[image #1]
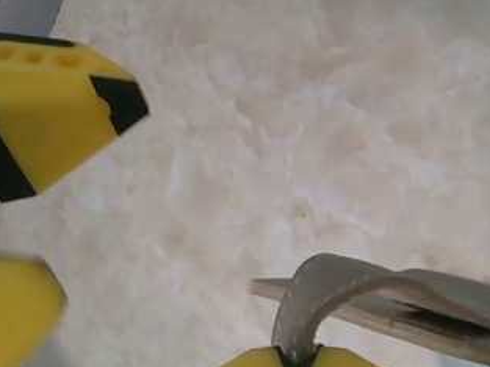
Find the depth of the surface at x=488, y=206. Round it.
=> It's 32 cm away.
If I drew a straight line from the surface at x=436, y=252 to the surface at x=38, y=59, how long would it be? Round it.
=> Around 23 cm, point to point.
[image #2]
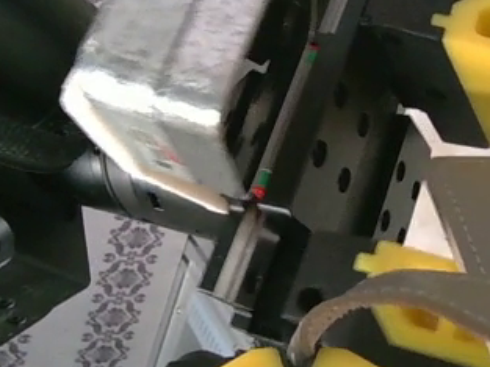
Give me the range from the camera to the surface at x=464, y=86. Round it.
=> It's 15 cm away.
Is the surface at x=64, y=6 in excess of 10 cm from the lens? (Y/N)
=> Y
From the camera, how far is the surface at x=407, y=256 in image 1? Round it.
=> It's about 35 cm away.
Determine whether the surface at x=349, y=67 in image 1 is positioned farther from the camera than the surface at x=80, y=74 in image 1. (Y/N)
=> Y
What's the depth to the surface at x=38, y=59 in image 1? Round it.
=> 22 cm, roughly.
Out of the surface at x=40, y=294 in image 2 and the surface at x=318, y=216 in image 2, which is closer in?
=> Looks like the surface at x=318, y=216 in image 2.
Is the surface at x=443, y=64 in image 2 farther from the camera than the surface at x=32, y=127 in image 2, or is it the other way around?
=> That's the surface at x=32, y=127 in image 2.
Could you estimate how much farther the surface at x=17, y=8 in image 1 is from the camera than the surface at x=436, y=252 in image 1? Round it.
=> by 32 cm
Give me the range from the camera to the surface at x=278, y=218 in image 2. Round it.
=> The depth is 14 cm.
